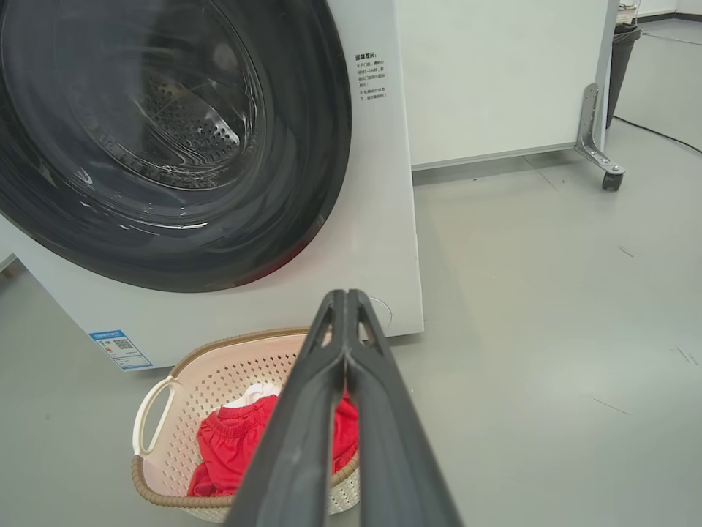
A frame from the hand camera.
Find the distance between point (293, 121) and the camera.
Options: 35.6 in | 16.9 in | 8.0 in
16.9 in
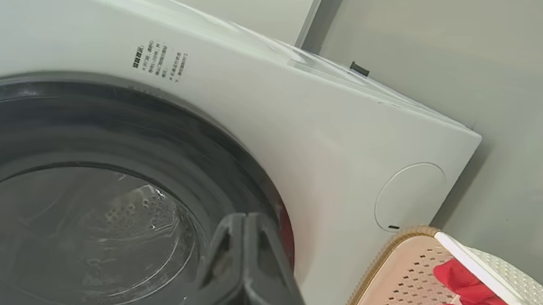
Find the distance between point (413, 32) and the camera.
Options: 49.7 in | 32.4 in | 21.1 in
32.4 in
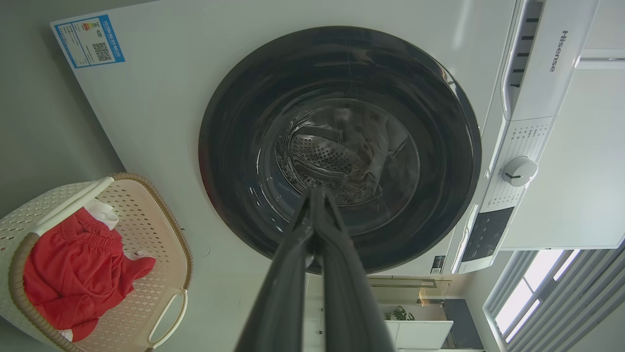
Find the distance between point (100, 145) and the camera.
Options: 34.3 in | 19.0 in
19.0 in
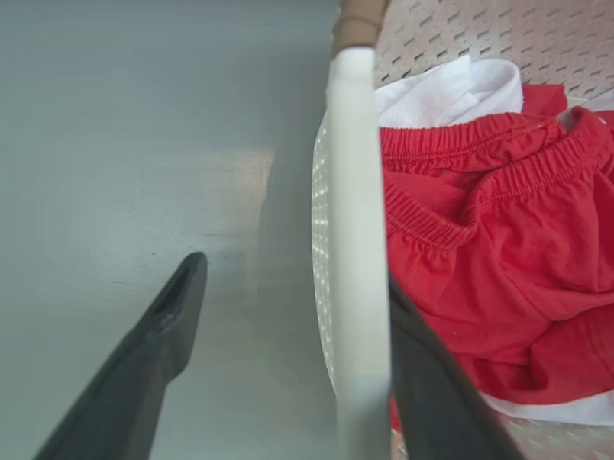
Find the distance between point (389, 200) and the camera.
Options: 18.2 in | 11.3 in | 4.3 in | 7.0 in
7.0 in
